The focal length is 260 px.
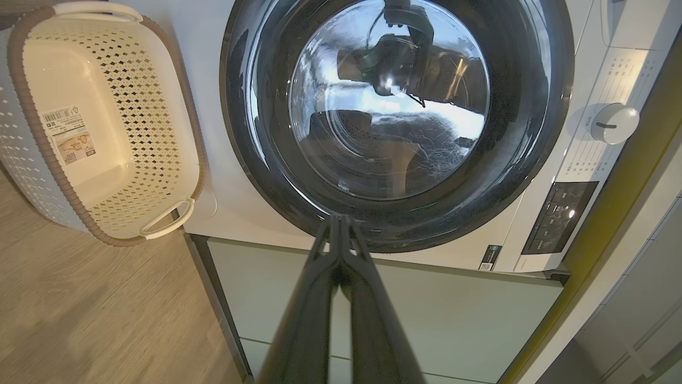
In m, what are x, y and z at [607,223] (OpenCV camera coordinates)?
(0.439, 0.063, 0.408)

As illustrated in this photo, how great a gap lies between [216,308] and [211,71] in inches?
28.01

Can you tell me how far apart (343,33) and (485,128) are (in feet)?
0.817

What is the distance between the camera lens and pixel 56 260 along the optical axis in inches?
14.86

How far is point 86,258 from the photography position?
42.1cm

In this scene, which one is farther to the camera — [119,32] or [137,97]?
[137,97]

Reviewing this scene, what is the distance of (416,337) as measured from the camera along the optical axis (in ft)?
2.050

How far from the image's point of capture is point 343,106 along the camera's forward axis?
0.415 m

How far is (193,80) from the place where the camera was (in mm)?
432

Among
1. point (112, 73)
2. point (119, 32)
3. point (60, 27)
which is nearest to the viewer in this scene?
point (60, 27)

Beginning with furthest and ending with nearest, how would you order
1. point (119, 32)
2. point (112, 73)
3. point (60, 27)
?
point (112, 73) → point (119, 32) → point (60, 27)

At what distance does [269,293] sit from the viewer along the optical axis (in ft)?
2.158

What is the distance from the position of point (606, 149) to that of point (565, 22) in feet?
0.665

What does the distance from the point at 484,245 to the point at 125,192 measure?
0.642 meters

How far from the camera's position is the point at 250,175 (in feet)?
1.468

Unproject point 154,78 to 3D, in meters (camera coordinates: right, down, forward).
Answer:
(-0.307, -0.177, 0.421)

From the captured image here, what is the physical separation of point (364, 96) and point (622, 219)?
44.8 cm

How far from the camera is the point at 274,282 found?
0.632 m

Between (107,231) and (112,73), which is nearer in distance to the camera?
(107,231)

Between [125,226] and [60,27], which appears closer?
[60,27]

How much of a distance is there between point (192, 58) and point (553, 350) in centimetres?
89.1

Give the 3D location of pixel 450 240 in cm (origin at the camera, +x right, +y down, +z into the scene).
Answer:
(18.5, 9.2, 43.4)

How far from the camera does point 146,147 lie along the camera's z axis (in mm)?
473
